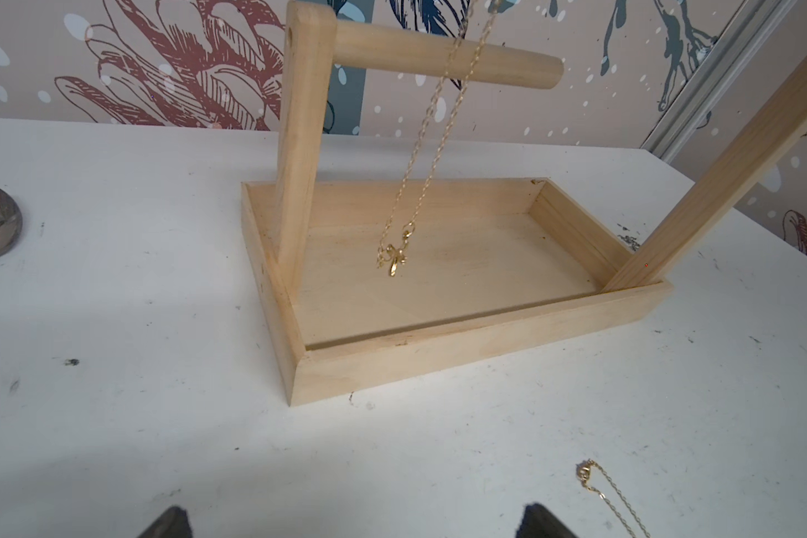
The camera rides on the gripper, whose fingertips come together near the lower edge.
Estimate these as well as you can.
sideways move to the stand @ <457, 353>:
right: 6.4cm
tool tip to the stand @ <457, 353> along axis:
12.9cm
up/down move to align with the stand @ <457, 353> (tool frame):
down: 3.7cm
